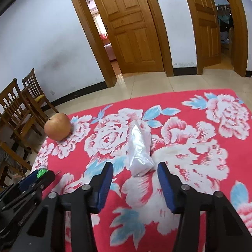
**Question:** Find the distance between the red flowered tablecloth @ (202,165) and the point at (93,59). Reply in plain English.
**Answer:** Straight line: 175.8 cm.

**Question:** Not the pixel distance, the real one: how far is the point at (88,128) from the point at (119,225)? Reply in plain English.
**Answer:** Estimated: 21.5 cm.

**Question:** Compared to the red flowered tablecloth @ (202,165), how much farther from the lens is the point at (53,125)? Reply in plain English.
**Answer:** Looks like 10.8 cm.

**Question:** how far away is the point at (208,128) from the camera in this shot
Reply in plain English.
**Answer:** 16.7 cm.

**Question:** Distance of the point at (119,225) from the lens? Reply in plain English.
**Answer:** Roughly 11.0 cm from the viewpoint.

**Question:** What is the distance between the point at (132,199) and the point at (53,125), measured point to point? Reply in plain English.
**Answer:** About 22.8 cm, straight-line.

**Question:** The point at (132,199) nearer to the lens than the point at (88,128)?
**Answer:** yes

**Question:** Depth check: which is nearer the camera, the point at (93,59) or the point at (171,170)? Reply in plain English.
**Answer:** The point at (171,170) is in front.

